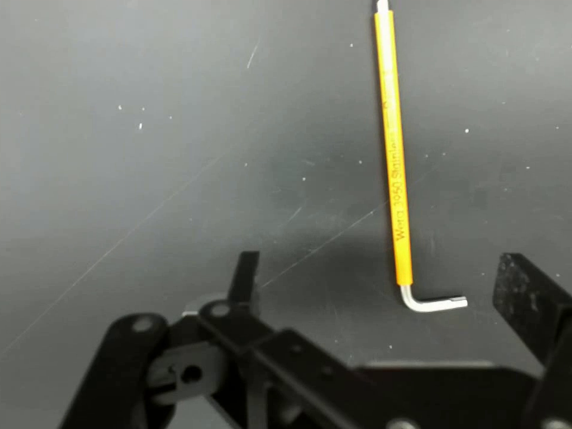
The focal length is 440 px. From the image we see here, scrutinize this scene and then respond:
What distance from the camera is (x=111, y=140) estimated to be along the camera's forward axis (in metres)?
0.224

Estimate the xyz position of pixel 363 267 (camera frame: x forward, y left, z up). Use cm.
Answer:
(22.9, -4.1, -2.8)

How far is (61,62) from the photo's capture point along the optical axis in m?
0.216

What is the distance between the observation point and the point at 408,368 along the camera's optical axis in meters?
0.096

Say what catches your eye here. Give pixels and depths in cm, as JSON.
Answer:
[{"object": "pencil", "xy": [394, 149], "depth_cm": 20.8}]

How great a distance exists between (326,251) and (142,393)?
0.494ft

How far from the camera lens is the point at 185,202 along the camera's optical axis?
22.8cm

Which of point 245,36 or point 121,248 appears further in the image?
point 121,248

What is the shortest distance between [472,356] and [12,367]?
26.4cm

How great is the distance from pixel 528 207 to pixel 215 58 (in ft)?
0.558

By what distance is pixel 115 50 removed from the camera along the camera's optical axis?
21.3cm

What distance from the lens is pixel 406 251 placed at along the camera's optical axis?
21.9 centimetres

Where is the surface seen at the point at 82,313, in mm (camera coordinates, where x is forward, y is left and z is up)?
(248, 114, -56)

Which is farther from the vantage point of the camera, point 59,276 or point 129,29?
point 59,276

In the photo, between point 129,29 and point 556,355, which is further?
point 129,29

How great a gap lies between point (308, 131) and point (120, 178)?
10.0 centimetres

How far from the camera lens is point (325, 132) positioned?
21.4cm

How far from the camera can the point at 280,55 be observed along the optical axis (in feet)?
0.681
